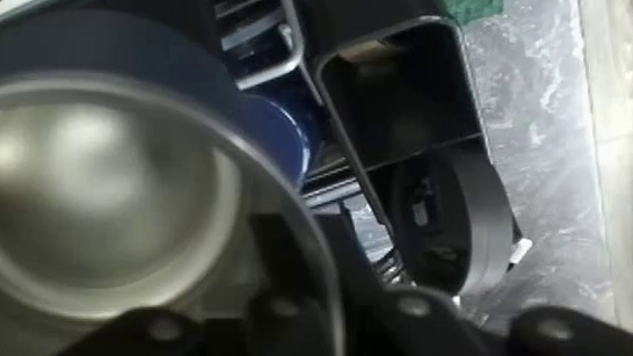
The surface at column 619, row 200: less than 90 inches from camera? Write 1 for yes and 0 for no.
0
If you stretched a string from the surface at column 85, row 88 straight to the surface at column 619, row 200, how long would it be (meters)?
3.06 meters
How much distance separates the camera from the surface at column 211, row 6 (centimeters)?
38 centimeters
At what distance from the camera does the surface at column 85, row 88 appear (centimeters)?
13 centimeters
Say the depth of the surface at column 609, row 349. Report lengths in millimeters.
126 millimeters
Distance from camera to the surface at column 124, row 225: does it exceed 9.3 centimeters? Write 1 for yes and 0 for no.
1
